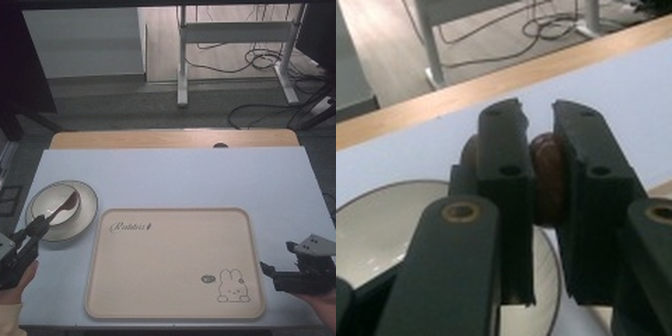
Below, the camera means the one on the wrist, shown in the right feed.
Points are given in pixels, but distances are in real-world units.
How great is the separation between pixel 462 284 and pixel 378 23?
302.1cm

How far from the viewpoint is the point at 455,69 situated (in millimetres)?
2189

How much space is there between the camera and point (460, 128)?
48.1 cm

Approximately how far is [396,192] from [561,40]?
208.9 centimetres

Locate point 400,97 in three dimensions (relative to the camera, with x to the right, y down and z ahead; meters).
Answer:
(-0.442, -0.302, 2.036)

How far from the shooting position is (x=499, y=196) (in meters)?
0.086

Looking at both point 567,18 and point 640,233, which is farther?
point 567,18

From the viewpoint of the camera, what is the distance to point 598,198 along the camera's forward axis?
0.086 m

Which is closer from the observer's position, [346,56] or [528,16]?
[346,56]

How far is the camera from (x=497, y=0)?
1881 mm

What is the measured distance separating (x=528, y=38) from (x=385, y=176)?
2050mm

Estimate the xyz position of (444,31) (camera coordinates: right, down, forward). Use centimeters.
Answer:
(-32.4, -74.4, 258.3)

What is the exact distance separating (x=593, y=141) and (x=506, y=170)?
0.021 meters

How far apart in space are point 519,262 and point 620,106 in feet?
1.327

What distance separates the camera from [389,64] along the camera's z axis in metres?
2.346

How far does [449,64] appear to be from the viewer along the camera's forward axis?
2.248 meters

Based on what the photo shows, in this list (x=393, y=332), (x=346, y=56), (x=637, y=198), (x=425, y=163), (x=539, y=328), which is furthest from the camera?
(x=346, y=56)

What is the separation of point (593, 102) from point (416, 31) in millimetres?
2357

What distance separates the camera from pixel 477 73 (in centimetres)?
212.2

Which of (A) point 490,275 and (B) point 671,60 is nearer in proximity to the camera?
(A) point 490,275

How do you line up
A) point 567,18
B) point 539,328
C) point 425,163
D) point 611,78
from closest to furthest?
point 539,328 < point 425,163 < point 611,78 < point 567,18

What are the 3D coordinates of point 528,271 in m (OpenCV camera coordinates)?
(0.005, 0.019, 0.090)

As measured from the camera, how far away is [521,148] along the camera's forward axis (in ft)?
0.315
